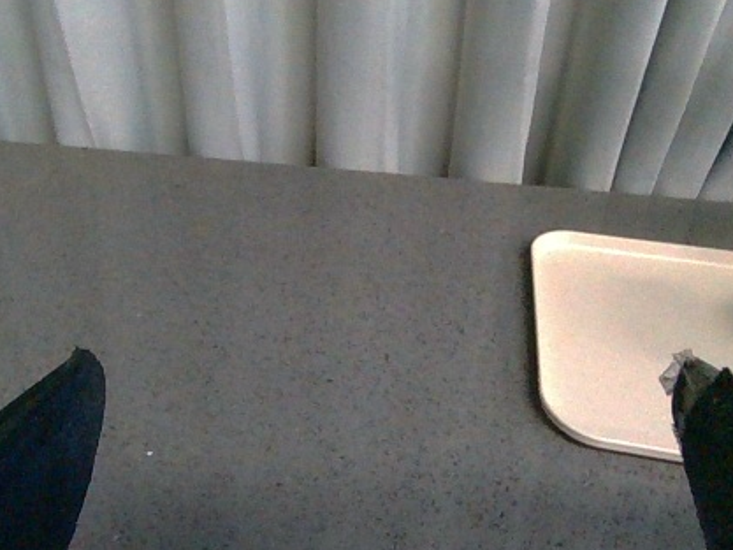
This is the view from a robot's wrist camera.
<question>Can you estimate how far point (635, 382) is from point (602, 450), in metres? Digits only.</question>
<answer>0.068</answer>
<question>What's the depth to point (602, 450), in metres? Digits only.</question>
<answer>0.412</answer>
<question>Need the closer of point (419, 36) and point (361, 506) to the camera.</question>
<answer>point (361, 506)</answer>
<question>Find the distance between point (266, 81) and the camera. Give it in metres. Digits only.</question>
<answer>0.660</answer>
